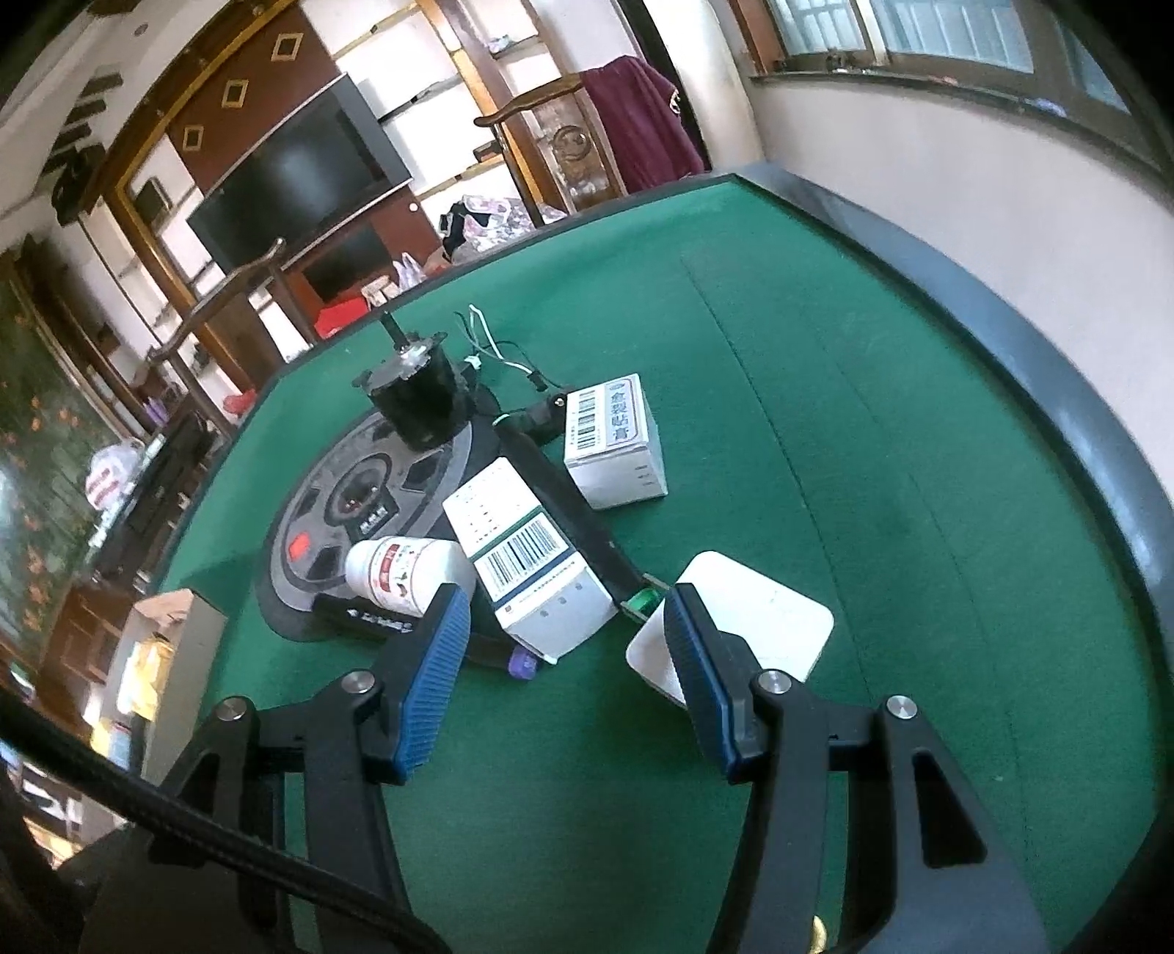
Does the cardboard box located at (544, 591) measure less than 2 inches from side to side?
(a) Yes
(b) No
Answer:
(a) Yes
The cardboard box located at (544, 591) is how far from the camera?
(a) 5.7 inches
(b) 10.5 inches
Answer:
(a) 5.7 inches
